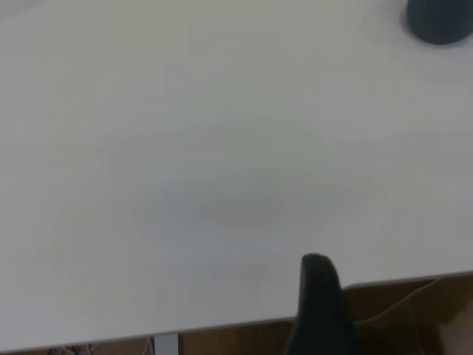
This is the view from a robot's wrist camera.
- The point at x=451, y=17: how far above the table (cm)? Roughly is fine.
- Approximately 5 centimetres
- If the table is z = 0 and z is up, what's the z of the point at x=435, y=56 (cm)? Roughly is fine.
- Approximately 0 centimetres
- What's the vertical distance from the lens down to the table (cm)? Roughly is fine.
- Approximately 47 centimetres
